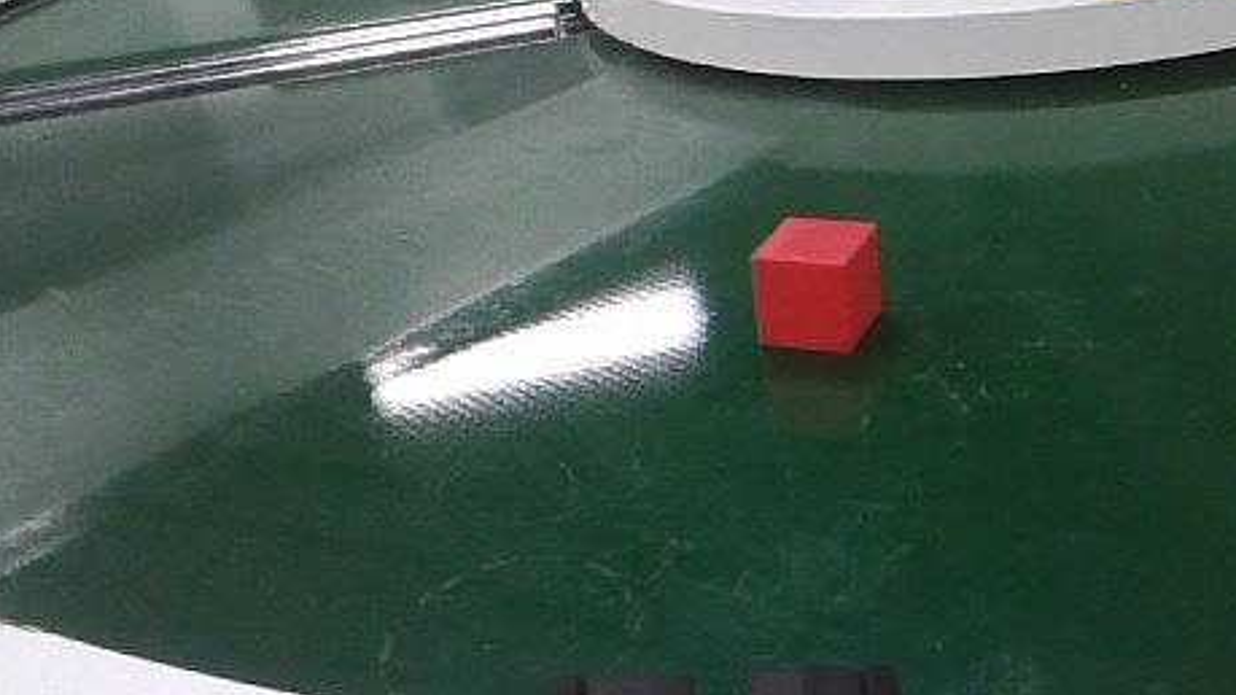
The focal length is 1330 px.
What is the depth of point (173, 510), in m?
0.423
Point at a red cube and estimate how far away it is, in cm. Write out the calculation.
Pixel: (817, 284)
Edge pixels: (818, 216), (818, 351)
Size in pixels = 351 - 216 = 135 px
Physical size ≈ 4.9 cm
Depth = focal length × physical size / size in pixels = 1330 × 4.9 / 135 = 48.3 cm
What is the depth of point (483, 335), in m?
0.505
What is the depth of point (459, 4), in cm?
97.6
